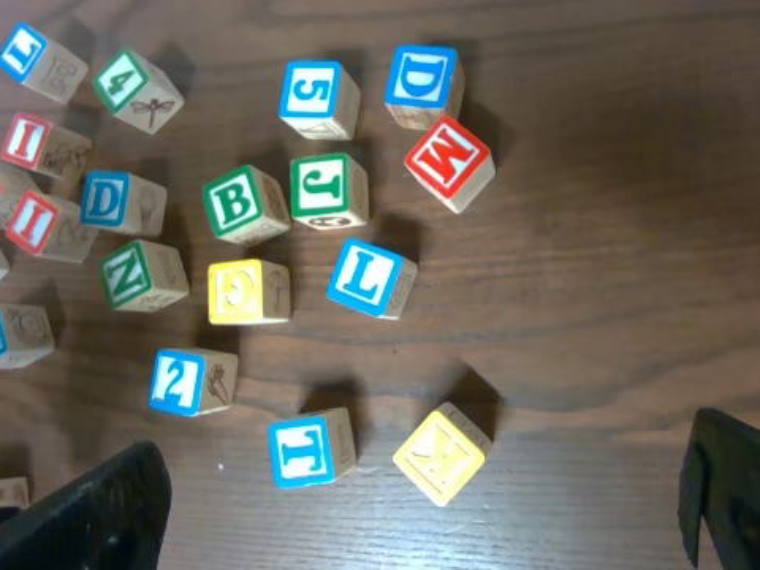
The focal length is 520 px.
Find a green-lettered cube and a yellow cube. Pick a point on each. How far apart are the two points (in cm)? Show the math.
Green-lettered cube: pixel (328, 174), depth ≈ 24.8 cm
Yellow cube: pixel (440, 456), depth ≈ 22.0 cm
Difference across the image ≈ 13.7 cm
Depth difference = 24.8 − 22.0 = 2.8 cm
Total distance = √(difference across the image² + depth difference²) = √(13.7² + 2.8²) = 14.0 cm
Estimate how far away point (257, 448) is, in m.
0.274
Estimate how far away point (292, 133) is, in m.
0.290
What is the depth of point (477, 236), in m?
0.258
